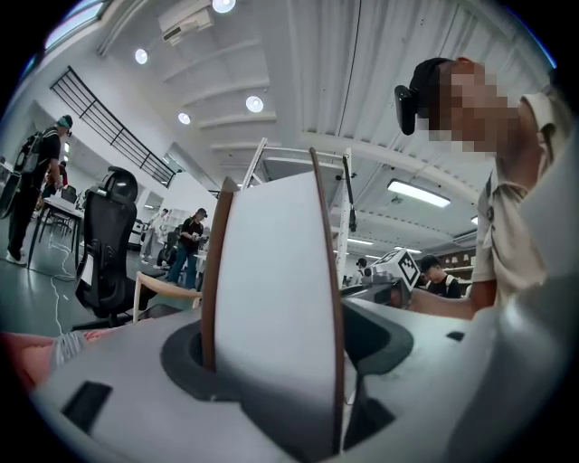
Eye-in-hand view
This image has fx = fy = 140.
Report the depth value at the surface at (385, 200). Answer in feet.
8.2
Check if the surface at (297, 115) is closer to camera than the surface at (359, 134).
Yep
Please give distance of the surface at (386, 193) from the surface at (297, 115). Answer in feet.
7.1
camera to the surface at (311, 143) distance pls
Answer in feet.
5.2
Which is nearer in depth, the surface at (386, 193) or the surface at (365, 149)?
surface at (365, 149)
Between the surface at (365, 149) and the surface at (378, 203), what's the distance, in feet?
5.2
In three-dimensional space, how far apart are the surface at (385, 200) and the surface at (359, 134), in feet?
5.5
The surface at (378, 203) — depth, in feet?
8.7
